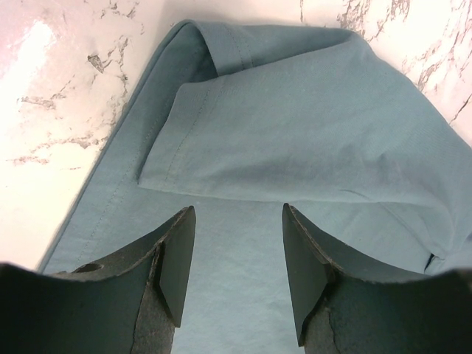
Give the straight-line distance between the cloth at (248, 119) and the tool tip.
A: 35.6cm
B: 7.5cm
C: 3.5cm
D: 16.4cm
Answer: B
